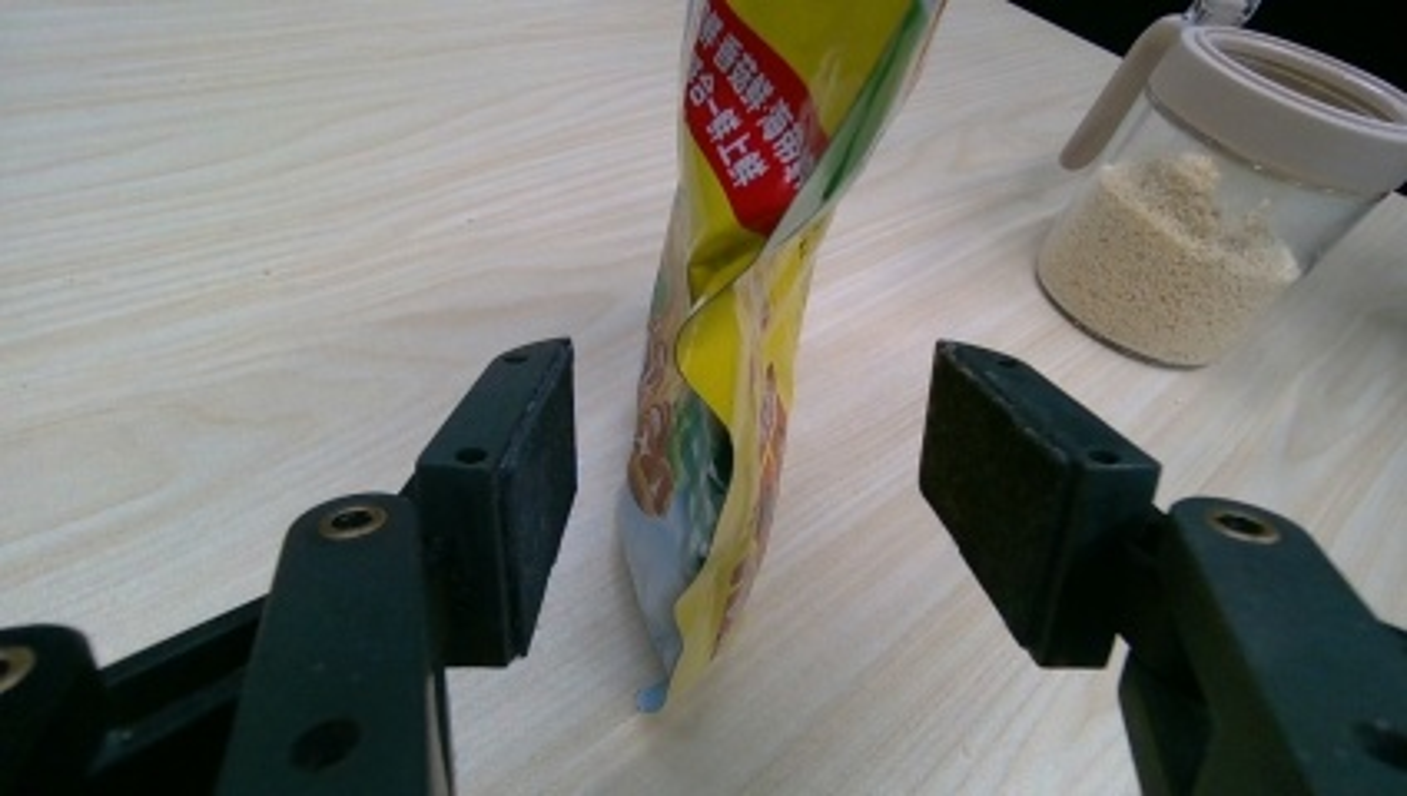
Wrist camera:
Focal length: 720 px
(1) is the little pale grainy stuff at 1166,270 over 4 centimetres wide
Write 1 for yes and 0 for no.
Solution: 1
